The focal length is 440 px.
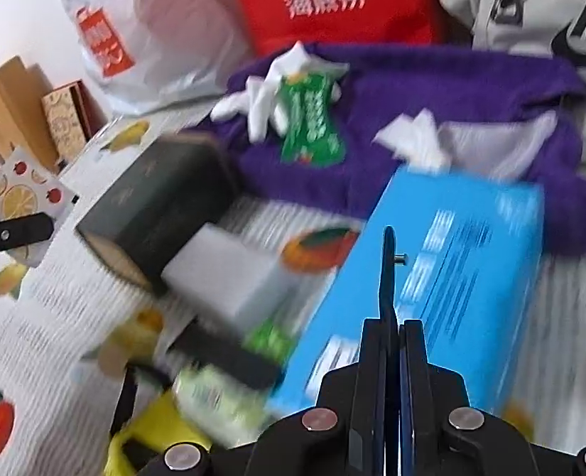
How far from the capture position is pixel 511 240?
0.19m

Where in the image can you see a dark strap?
[386, 276]

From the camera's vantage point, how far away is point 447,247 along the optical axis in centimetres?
19.4

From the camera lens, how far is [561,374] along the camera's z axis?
18.5 cm

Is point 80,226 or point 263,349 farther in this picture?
point 80,226

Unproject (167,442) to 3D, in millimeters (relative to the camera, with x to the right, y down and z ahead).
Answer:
(-77, 116, 228)

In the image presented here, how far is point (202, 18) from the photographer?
1.612 ft

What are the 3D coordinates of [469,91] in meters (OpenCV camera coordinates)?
(0.163, -0.141, 0.374)

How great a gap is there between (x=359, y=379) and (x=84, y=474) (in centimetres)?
25.5

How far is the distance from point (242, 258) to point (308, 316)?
0.183 feet

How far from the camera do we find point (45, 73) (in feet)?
2.96

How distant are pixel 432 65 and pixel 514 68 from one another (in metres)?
0.09

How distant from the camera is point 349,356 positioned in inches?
6.89

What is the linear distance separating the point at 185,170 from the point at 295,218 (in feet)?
0.30

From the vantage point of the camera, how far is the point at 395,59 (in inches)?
16.67

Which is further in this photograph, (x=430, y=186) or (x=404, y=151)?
(x=404, y=151)

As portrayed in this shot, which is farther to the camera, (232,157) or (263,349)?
(232,157)

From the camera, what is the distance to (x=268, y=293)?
268 mm
